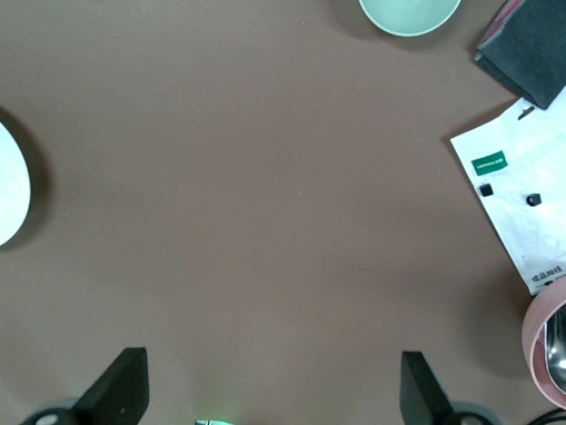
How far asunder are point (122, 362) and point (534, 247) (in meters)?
0.59

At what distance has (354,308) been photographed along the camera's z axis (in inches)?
24.84

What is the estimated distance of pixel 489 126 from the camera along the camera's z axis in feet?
1.74

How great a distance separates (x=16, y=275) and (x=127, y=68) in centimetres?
35.6

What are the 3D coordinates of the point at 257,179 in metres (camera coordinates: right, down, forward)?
(-0.034, -0.044, 0.584)

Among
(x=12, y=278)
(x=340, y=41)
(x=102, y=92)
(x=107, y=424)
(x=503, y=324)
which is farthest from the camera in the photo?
(x=12, y=278)

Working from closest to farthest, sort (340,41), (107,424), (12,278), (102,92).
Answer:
(107,424), (340,41), (102,92), (12,278)

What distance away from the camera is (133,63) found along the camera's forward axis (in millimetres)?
552

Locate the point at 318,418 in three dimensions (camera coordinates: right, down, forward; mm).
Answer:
(58, 333, 696)

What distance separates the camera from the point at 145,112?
1.869 feet

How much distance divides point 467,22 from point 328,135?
216mm

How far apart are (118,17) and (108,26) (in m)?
0.02

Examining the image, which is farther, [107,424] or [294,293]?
[294,293]

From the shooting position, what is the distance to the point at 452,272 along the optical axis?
60.2cm

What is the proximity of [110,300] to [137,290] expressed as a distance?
0.152 feet

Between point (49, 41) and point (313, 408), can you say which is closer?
point (49, 41)

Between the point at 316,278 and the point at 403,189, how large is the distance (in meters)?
0.18

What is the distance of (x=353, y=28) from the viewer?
51.7 cm

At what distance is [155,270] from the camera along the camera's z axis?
638 mm

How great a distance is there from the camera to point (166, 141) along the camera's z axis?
22.80 inches

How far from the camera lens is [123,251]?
633 millimetres

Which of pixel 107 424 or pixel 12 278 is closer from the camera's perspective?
pixel 107 424

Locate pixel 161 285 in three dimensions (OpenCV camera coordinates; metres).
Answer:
(-0.177, 0.107, 0.644)
